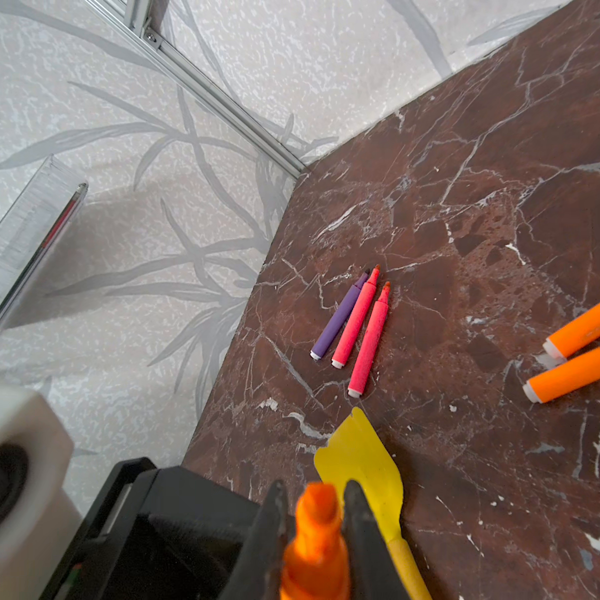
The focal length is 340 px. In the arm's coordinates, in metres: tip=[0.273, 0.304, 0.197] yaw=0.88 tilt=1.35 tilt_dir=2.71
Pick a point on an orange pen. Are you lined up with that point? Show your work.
Orange pen: pixel (316, 551)
Spot straight below the gripper: (563, 566)
Offset right in the picture ≈ 0.018 m, ignoring height (the point only appears left of the landing spot because of the viewpoint)
Offset up in the picture ≈ -0.016 m, ignoring height (the point only appears above the landing spot because of the viewpoint)
Picture right, in the arm's axes = (cos(yaw), sin(yaw)) = (cos(0.88), sin(0.88)) = (0.637, 0.771)
Picture up, in the arm's axes = (-sin(yaw), cos(yaw)) = (-0.771, 0.637)
Move = offset right × picture right + offset up × picture up = 0.018 × (0.637, 0.771) + (-0.016) × (-0.771, 0.637) = (0.024, 0.004) m
Target = tip + move = (0.273, 0.304) + (0.024, 0.004) = (0.297, 0.308) m
Distance to move = √(0.024² + 0.004²) = 0.024 m
Lined up (within 0.02 m)? 0.024 ≥ 0.02, so no
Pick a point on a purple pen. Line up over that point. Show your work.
Purple pen: pixel (339, 316)
Spot straight below the gripper: (563, 566)
Offset right in the picture ≈ -0.131 m
Offset up in the picture ≈ 0.246 m
Picture right, in the arm's axes = (cos(yaw), sin(yaw)) = (cos(0.88), sin(0.88)) = (0.637, 0.771)
Picture up, in the arm's axes = (-sin(yaw), cos(yaw)) = (-0.771, 0.637)
Move = offset right × picture right + offset up × picture up = -0.131 × (0.637, 0.771) + 0.246 × (-0.771, 0.637) = (-0.273, 0.056) m
Target = tip + move = (0.273, 0.304) + (-0.273, 0.056) = (0.000, 0.360) m
Distance to move = √((-0.273)² + 0.056²) = 0.279 m
Lined up to begin with (within 0.02 m)? 0.279 ≥ 0.02, so no
